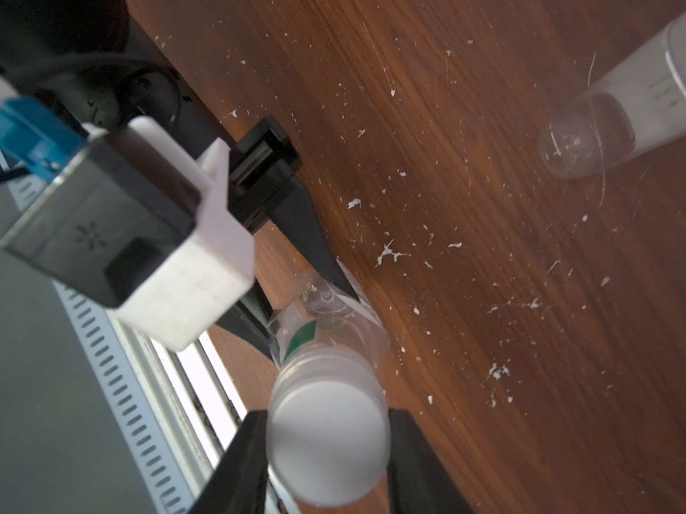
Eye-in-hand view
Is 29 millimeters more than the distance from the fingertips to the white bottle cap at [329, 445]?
yes

